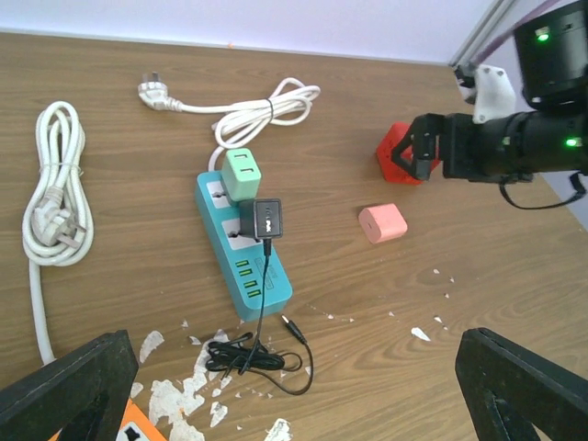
Which side edge, right or left, could the plug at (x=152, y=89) reach only after the longer sideways trip?
A: left
B: right
B
Taking leftward in the camera view as positive, is the sideways position of the plug minus that of the gripper positive or negative?
A: negative
B: positive
B
Relative to the mint green USB adapter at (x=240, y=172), is a leftward gripper move in the camera view a move away from or toward it?
A: away from
B: toward
B
